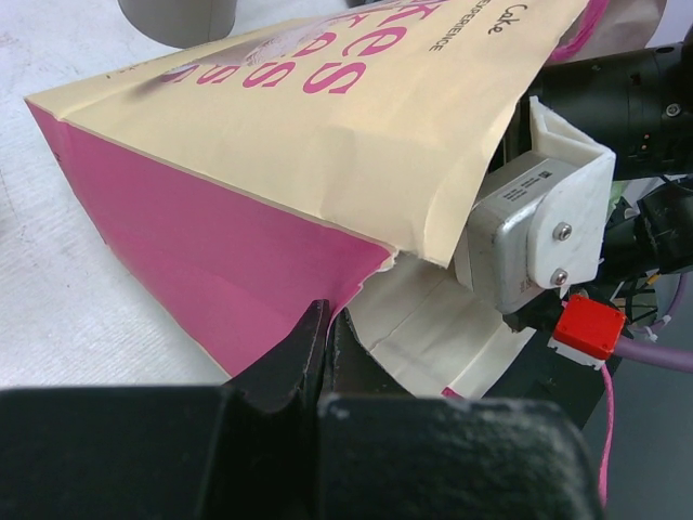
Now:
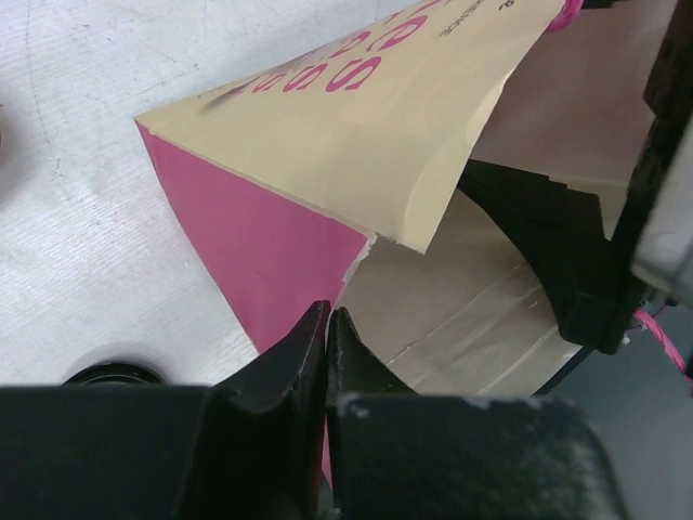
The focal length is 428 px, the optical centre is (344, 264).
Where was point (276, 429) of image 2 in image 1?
on the gripper
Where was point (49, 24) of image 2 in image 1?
[15, 107]
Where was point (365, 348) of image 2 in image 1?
on the gripper
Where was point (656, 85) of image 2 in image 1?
moved
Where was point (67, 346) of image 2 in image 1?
hidden
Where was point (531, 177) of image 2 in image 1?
moved
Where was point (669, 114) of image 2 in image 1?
moved
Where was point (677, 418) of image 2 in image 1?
out of view
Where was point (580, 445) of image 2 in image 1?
on the gripper
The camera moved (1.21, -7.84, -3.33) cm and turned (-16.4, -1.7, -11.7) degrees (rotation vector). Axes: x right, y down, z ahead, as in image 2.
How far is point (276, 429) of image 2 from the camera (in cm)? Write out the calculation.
Match in image 1: it moves with the camera, so can't triangulate
Estimated depth ≈ 4.6 cm
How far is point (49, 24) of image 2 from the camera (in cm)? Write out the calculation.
Match in image 1: (15, 107)
Lens distortion: small
With the camera's turn undone = (15, 107) rotated by (16.4, 1.7, 11.7) degrees = (32, -126)
Disparity in y = -126 - 24 = -150 px
Pixels from centre = -126 - 264 = -390 px
Depth = (focal length × move down - pixels from centre × move ahead) / disparity = (428 × (-7.84) - (-390) × (-3.33)) / (-150) = (-3355.52 - 1298.7) / (-150) = -4654.22 / (-150) = 31.0 cm
